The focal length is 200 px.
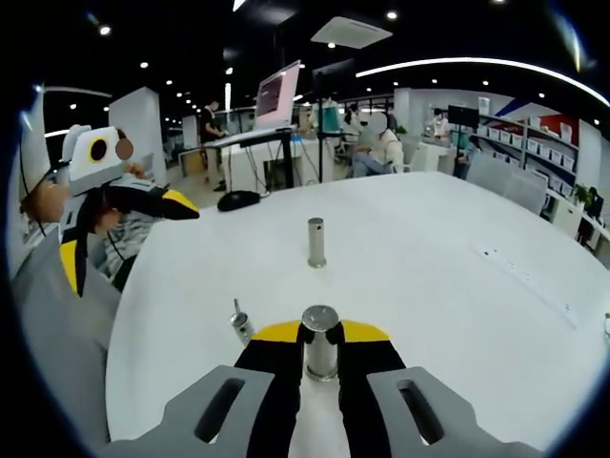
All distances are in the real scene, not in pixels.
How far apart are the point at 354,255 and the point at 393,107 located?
640.6 cm

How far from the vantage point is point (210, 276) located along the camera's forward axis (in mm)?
249

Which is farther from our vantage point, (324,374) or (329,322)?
(324,374)

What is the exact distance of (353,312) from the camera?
19.8 cm

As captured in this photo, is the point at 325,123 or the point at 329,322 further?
the point at 325,123

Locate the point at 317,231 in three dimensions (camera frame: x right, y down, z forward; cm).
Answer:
(0.3, -0.1, 24.1)

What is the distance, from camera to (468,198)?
52.1 cm

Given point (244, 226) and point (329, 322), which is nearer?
point (329, 322)

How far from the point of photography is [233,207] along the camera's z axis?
0.45 m

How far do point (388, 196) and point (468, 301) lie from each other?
0.37 metres

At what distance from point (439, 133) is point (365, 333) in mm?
4768

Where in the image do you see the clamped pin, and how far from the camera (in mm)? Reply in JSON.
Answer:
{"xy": [321, 345], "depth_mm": 103}

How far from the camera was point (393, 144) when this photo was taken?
1.84m

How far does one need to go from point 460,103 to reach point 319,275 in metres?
5.91

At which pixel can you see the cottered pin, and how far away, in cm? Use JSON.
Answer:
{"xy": [243, 324], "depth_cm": 11.7}

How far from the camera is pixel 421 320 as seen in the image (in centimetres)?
17.9

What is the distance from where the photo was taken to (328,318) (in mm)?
105

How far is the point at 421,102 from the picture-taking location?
4.30 m

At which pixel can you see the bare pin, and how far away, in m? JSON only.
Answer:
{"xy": [315, 242], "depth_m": 0.250}

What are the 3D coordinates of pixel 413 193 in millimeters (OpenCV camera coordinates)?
(287, -115, 541)
